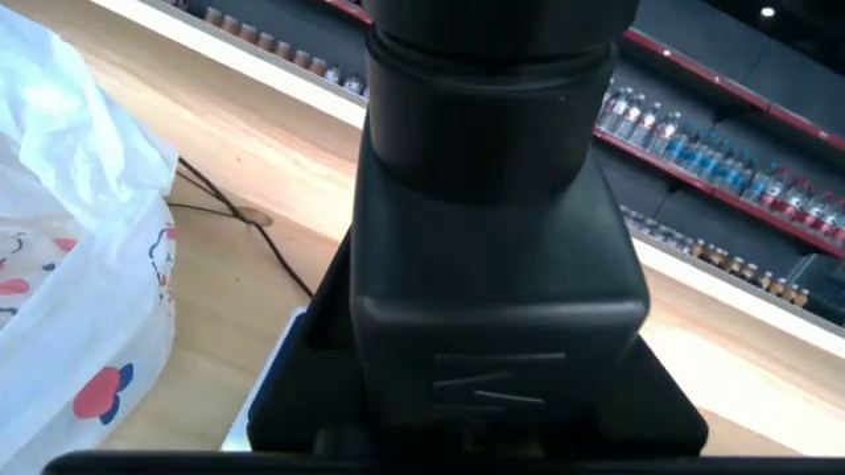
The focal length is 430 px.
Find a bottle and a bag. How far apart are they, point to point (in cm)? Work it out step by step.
Bottle: pixel (647, 123), depth ≈ 175.2 cm
Bag: pixel (86, 165), depth ≈ 24.8 cm
Gap across the image ≈ 120.2 cm
Depth gap = 175.2 − 24.8 = 150.4 cm
Straight-line distance = √(gap across the image² + depth gap²) = √(120.2² + 150.4²) = 192.5 cm
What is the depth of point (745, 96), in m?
1.653
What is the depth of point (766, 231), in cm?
186.8
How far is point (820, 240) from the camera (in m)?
1.732
